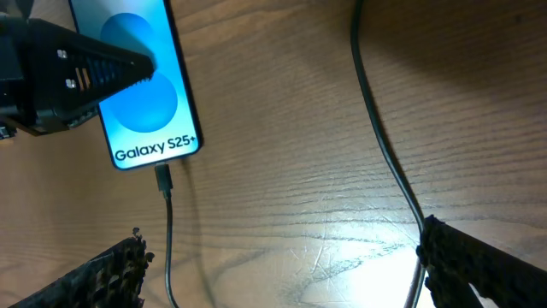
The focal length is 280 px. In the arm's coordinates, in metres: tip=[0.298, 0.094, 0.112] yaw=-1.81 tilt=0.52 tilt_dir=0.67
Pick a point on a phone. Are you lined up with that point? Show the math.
Phone: at (149, 115)
Spot straight below the gripper: (340, 182)
Gap right in the image ≈ -0.168 m
Gap up in the image ≈ 0.049 m
Image right, in the arm's axes = (cos(yaw), sin(yaw)) = (cos(-1.81), sin(-1.81)) = (-0.237, -0.972)
Image up, in the arm's axes = (-sin(yaw), cos(yaw)) = (0.972, -0.237)
Move = gap right * image right + gap up * image up = -0.168 * (-0.237, -0.972) + 0.049 * (0.972, -0.237) = (0.087, 0.152) m
Target = tip + move = (0.298, 0.094) + (0.087, 0.152) = (0.385, 0.246) m
Distance to move = sqrt(0.087^2 + 0.152^2) = 0.175 m
Lined up (within 0.02 m)? 0.175 >= 0.02, so no
